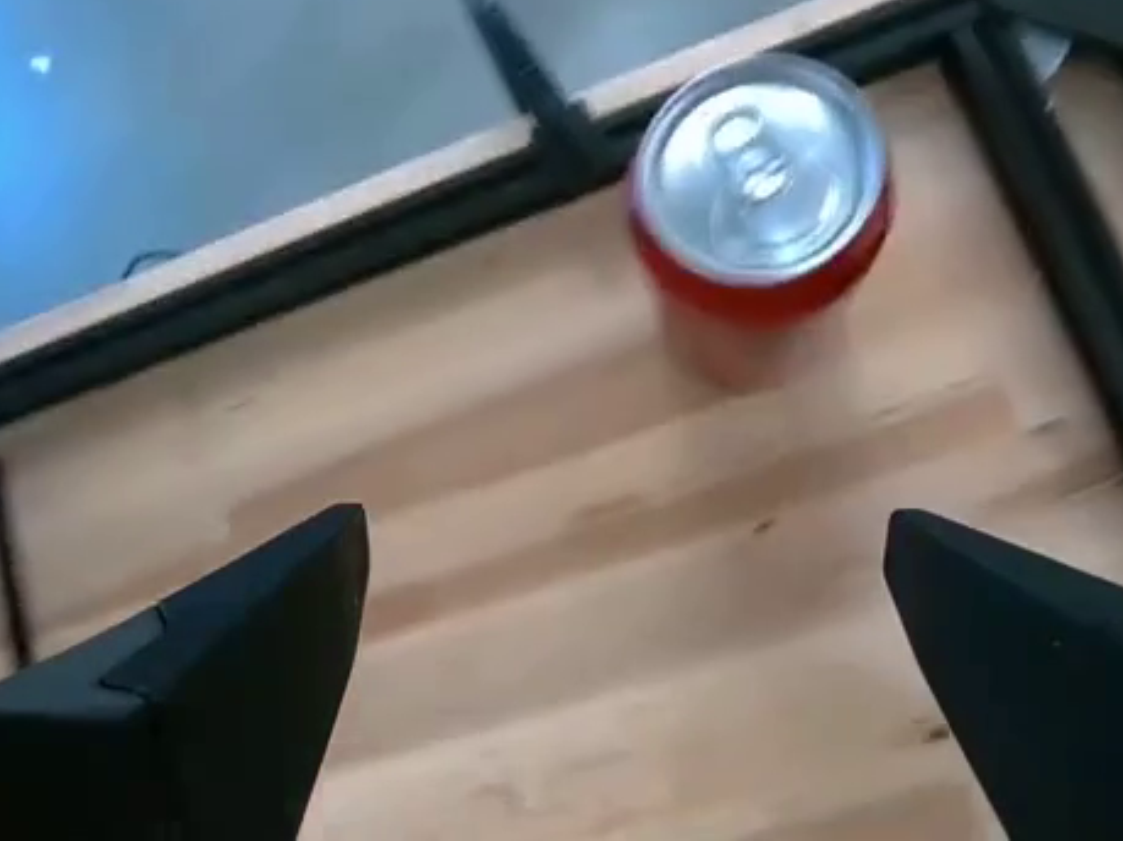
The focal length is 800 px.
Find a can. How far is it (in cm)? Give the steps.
Pixel: (762, 201)
Edges: (648, 129), (853, 284)
Size in the image = sqrt((853 - 648)^2 + (284 - 129)^2) = 257 px
Actual size: about 6.1 cm
Distance from the camera = focal length * actual size / size in the image = 800 * 6.1 / 257 = 19.0 cm
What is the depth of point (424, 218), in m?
0.315
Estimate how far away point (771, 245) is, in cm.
18.1
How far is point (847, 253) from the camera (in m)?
0.183
